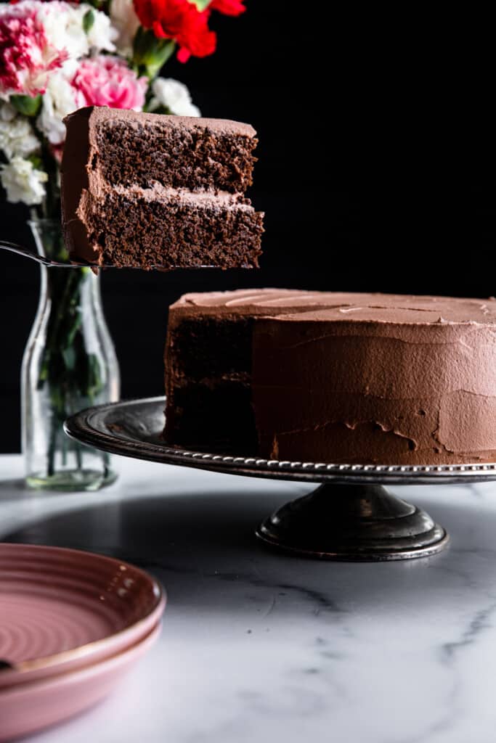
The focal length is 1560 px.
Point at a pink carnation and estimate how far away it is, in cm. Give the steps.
Pixel: (110, 83)
Edge pixels: (78, 71), (144, 96)
Apparent size = sqrt((144 - 78)^2 + (96 - 71)^2) = 71 px
True size: about 4.4 cm
Depth = focal length * true size / apparent size = 1560 * 4.4 / 71 = 96.7 cm
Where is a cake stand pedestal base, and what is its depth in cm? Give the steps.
Pixel: (353, 525)
Edge pixels: (262, 522), (445, 531)
Apparent size = sqrt((445 - 262)^2 + (531 - 522)^2) = 183 px
True size: about 10.2 cm
Depth = focal length * true size / apparent size = 1560 * 10.2 / 183 = 87.0 cm
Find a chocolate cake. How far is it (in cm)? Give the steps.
Pixel: (157, 190)
Edge pixels: (61, 171), (261, 214)
Apparent size = sqrt((261 - 61)^2 + (214 - 171)^2) = 205 px
True size: about 12.1 cm
Depth = focal length * true size / apparent size = 1560 * 12.1 / 205 = 92.1 cm
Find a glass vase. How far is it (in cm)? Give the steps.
Pixel: (64, 373)
Edge pixels: (57, 221), (64, 489)
Apparent size = sqrt((64 - 57)^2 + (489 - 221)^2) = 268 px
True size: about 17.4 cm
Depth = focal length * true size / apparent size = 1560 * 17.4 / 268 = 101.3 cm
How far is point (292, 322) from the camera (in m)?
0.86
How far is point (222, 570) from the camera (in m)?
0.83
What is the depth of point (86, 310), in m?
1.02
